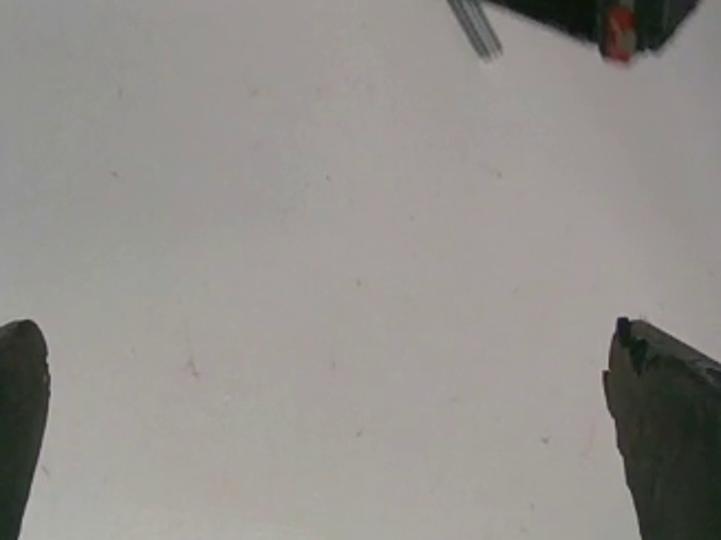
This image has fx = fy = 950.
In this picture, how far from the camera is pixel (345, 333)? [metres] 0.334 metres
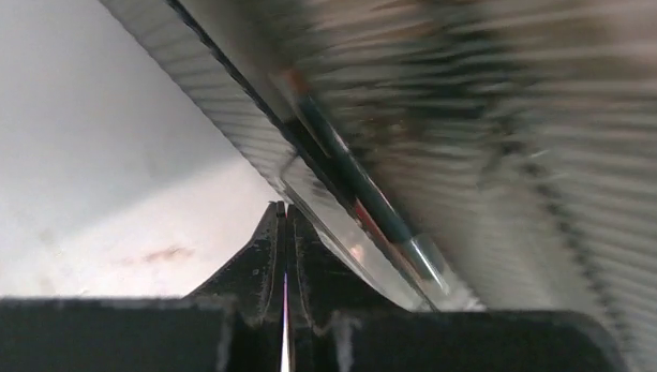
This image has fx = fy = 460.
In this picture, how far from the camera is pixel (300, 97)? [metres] 0.108 metres
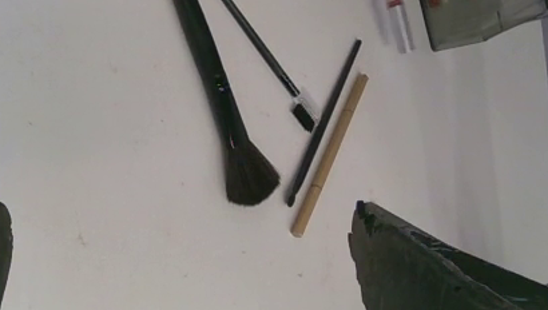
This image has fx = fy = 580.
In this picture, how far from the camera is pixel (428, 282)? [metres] 0.107 metres
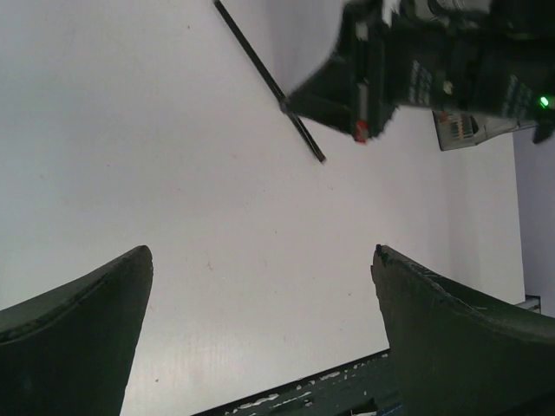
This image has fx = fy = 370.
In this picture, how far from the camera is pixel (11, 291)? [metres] 0.206 metres
